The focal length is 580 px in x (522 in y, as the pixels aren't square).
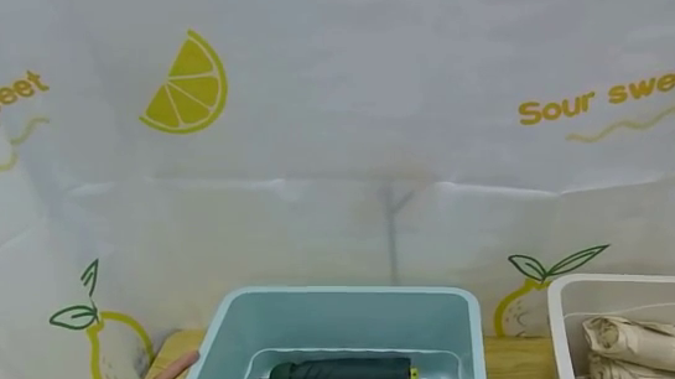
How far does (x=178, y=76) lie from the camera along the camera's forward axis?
58.8 centimetres

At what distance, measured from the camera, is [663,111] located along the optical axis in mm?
525

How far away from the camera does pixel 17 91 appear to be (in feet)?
1.995

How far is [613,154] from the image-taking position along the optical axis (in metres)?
0.545

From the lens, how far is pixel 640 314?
594 mm

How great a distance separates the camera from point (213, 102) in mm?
601

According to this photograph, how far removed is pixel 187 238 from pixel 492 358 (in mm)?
432

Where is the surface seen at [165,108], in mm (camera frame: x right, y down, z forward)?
(-169, -86, 614)

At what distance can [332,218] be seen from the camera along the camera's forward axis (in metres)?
0.673

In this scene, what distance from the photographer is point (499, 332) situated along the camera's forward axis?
2.424 feet

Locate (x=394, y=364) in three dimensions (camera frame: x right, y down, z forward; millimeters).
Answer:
(66, 230, 655)

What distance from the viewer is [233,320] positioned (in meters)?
0.651

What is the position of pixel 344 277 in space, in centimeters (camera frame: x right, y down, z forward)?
(0.9, 12.3, 71.4)
